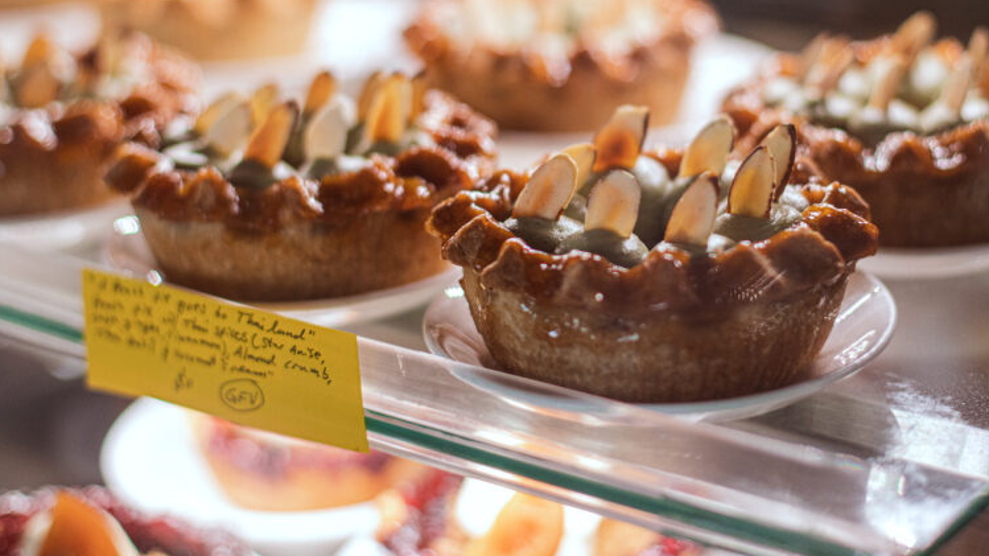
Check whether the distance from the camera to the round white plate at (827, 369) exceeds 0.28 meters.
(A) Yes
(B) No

(A) Yes

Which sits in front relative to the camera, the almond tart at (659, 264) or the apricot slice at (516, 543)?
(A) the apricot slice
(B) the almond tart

(B) the almond tart

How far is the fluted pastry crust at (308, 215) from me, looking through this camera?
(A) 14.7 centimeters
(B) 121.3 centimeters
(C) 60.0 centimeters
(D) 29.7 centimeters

(C) 60.0 centimeters

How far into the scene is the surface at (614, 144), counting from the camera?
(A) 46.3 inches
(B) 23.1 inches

(B) 23.1 inches

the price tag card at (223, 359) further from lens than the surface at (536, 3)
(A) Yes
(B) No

(B) No

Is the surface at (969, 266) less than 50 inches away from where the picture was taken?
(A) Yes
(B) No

(A) Yes

